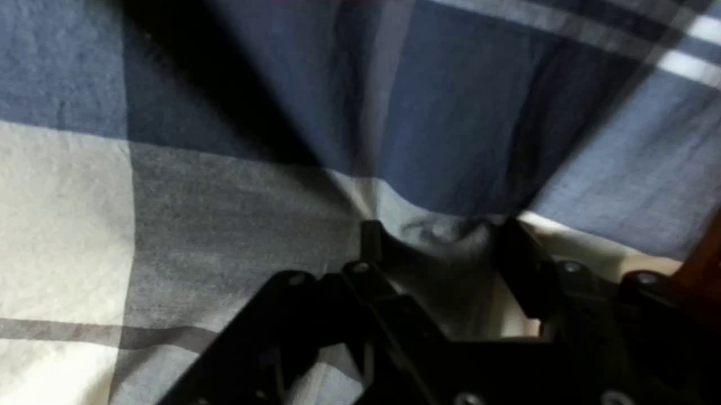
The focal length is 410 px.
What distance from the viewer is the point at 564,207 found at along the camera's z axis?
153 millimetres

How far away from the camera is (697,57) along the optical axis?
13.1 cm

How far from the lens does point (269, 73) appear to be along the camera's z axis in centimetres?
12.9

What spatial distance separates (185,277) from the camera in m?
0.154

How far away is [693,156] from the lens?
5.68 inches

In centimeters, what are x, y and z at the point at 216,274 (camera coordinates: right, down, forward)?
(-5.5, 2.6, 15.4)

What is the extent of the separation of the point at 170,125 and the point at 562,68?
12.7cm

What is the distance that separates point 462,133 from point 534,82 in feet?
0.091

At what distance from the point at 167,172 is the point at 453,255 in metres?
0.105

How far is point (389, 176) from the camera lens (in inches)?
5.68

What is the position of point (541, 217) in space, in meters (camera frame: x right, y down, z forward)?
(0.067, 0.005, 0.155)

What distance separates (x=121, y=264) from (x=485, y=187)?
13.4cm

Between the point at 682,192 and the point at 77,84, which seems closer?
the point at 77,84

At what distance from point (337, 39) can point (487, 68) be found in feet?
0.157

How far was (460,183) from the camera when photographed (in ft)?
0.469

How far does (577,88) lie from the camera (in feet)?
0.447

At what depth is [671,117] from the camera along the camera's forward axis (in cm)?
13.9

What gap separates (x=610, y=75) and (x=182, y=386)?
151mm

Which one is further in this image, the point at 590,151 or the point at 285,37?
the point at 590,151

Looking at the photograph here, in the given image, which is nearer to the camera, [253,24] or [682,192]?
[253,24]

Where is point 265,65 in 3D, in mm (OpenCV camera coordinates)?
(-30, -43, 127)
